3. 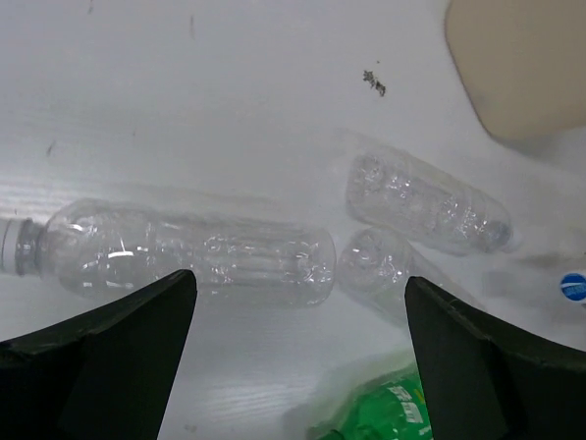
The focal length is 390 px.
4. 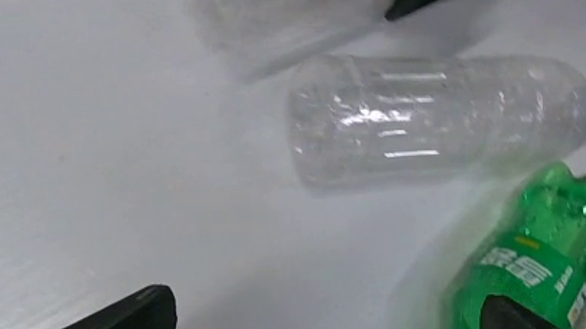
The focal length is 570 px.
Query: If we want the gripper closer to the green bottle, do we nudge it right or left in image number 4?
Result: Right.
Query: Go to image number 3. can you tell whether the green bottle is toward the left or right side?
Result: Right.
